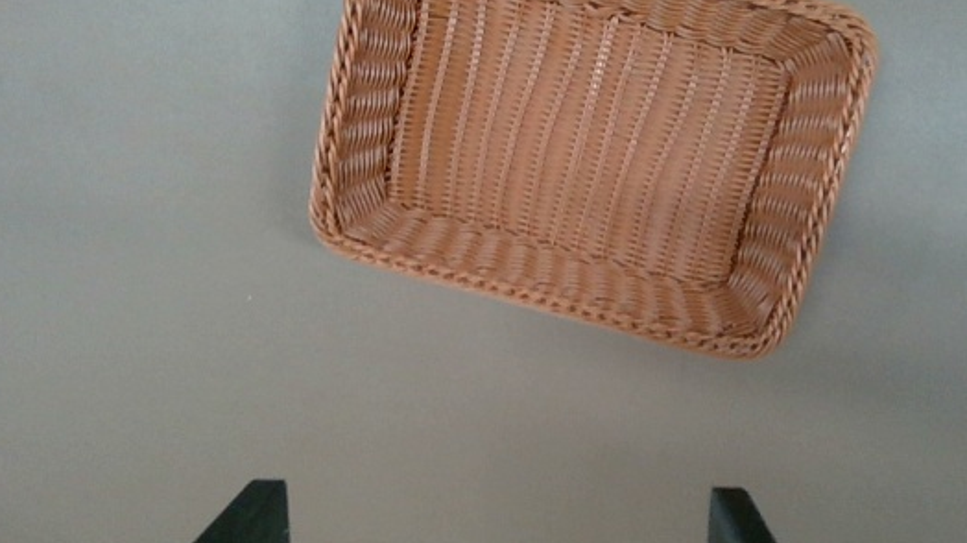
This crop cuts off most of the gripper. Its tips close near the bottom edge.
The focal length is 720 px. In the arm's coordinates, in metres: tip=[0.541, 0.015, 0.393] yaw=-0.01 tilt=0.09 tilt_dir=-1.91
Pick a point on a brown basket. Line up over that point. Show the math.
Brown basket: at (595, 128)
Where the gripper would land: (545, 252)
Error right in the image ≈ 0.038 m
Error up in the image ≈ 0.091 m
Image right, in the arm's axes = (cos(yaw), sin(yaw)) = (cos(-0.01), sin(-0.01)) = (1.000, -0.010)
Image up, in the arm's axes = (-sin(yaw), cos(yaw)) = (0.010, 1.000)
Move = error right × image right + error up × image up = 0.038 × (1.000, -0.010) + 0.091 × (0.010, 1.000) = (0.039, 0.091) m
New position = tip + move = (0.541, 0.015) + (0.039, 0.091) = (0.580, 0.106) m
Length of the move = √(0.039² + 0.091²) = 0.099 m
Lined up to begin with (within 0.02 m)? 0.099 ≥ 0.02, so no
